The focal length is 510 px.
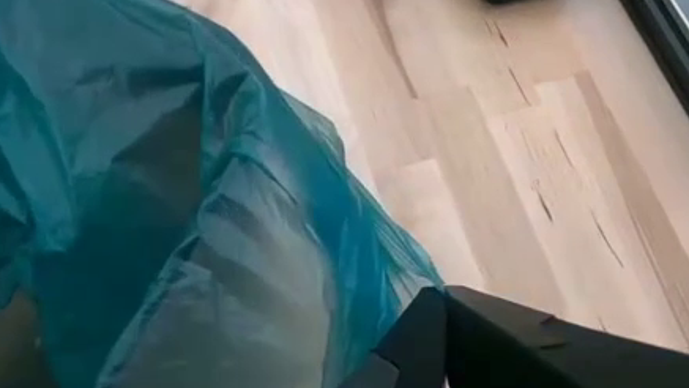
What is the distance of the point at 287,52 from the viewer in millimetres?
381

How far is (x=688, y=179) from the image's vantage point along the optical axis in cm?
32.8

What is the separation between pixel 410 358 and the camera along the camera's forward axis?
71 mm

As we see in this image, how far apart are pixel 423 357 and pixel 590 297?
0.273 metres

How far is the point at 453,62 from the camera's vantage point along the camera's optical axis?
37.2 centimetres

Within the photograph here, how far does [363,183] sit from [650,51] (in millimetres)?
241

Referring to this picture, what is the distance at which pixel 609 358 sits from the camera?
0.186 feet

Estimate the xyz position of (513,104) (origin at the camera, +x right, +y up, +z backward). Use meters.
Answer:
(0.120, 0.063, -0.356)

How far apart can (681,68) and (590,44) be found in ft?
0.216

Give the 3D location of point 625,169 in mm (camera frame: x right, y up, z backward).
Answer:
(192, 17, -333)

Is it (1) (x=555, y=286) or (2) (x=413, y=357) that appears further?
(1) (x=555, y=286)

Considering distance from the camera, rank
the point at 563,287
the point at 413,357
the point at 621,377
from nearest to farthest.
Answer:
1. the point at 621,377
2. the point at 413,357
3. the point at 563,287

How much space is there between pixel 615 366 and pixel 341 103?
1.054 feet

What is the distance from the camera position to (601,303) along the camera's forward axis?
11.78 inches

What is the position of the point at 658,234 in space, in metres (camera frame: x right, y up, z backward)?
(0.205, -0.026, -0.315)

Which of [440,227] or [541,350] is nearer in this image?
[541,350]

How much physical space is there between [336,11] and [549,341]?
36.6cm

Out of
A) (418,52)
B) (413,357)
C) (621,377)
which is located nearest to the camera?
(621,377)

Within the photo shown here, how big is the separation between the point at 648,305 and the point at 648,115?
138 mm

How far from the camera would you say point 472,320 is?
82mm

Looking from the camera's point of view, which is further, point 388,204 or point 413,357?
point 388,204

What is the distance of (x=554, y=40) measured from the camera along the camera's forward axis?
14.81 inches

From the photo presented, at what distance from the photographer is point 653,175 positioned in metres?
0.330
